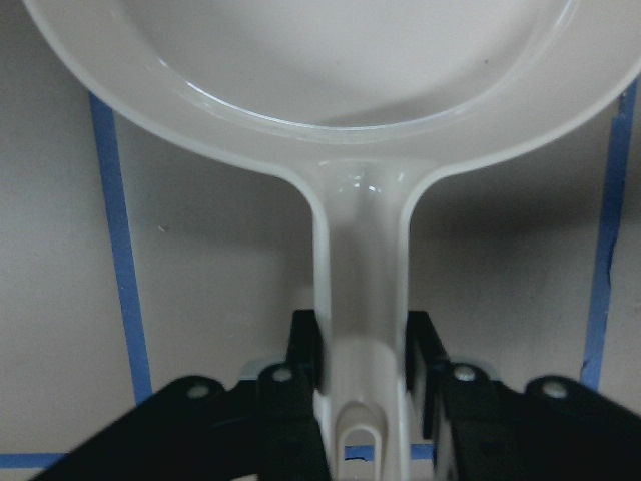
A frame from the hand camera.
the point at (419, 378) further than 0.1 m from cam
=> Yes.
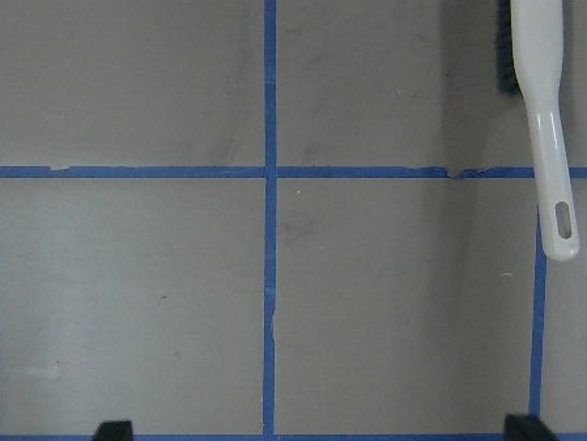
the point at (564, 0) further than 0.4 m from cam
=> Yes.
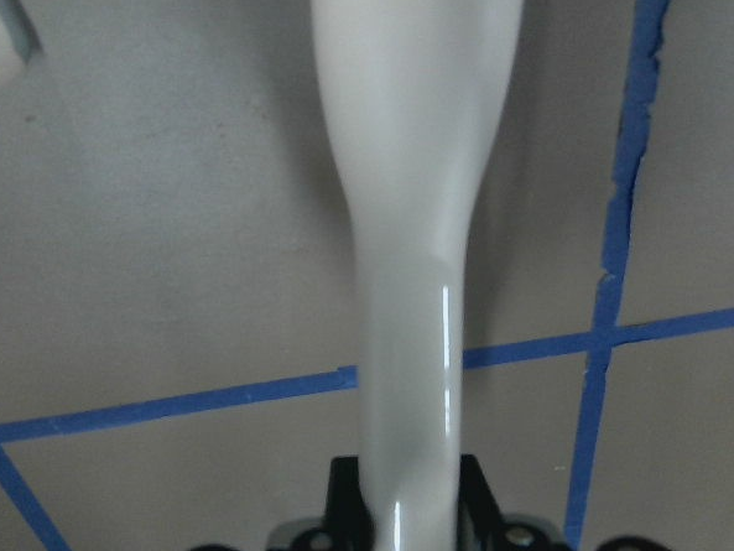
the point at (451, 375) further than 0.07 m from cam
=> Yes.
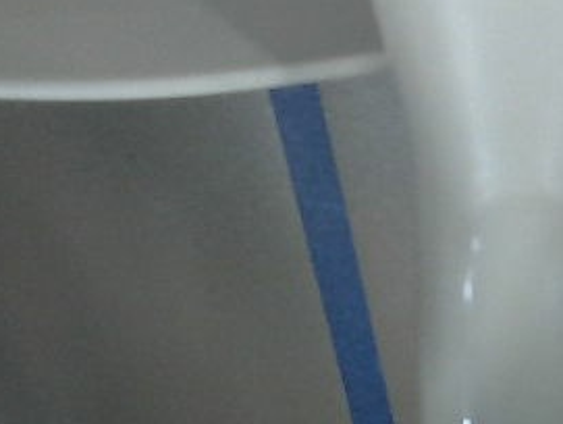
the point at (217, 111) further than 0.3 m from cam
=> No.
